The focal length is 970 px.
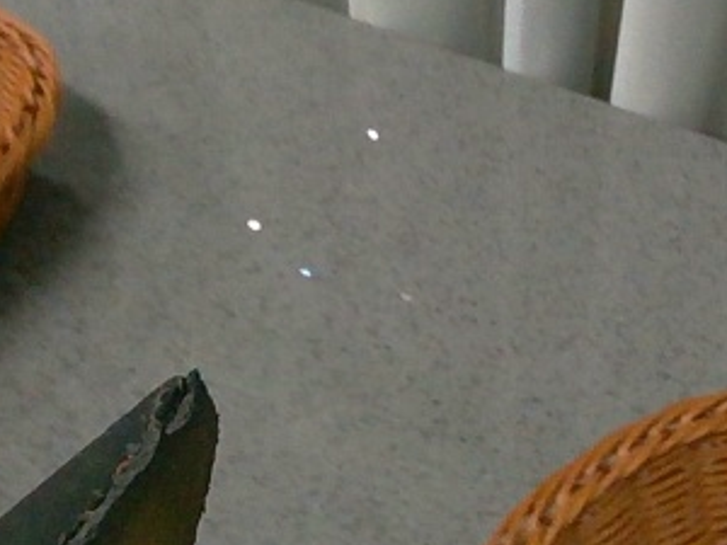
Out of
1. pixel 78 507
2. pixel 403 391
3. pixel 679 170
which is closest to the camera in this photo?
pixel 78 507

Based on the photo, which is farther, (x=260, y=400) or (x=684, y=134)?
(x=684, y=134)

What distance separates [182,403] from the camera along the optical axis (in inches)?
3.86

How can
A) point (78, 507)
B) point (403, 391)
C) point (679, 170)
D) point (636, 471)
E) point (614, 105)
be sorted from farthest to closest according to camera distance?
point (614, 105)
point (679, 170)
point (403, 391)
point (636, 471)
point (78, 507)

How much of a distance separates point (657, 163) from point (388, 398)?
22.2cm

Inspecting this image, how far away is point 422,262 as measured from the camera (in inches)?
19.17

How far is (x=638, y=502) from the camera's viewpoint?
0.327 m

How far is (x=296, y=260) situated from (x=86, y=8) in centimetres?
30.6

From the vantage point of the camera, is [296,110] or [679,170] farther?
[296,110]

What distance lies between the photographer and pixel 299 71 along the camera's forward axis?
617 mm

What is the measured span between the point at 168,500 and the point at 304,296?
0.380 m

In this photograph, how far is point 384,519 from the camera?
384mm

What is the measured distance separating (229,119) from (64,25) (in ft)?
0.549

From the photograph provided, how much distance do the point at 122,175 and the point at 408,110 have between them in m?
0.167

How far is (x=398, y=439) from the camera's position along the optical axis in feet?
1.344

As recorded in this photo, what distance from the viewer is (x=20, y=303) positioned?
0.484 m

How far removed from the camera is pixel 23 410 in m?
0.437

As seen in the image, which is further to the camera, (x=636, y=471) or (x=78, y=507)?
(x=636, y=471)

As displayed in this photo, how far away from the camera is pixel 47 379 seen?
1.475 feet

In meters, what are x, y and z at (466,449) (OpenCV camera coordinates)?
(0.043, 0.072, 0.404)

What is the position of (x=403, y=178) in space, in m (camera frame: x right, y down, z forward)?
(0.023, -0.053, 0.536)

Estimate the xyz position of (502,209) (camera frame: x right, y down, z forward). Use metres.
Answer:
(0.075, -0.034, 0.513)

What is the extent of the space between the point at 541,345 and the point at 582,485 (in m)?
0.132
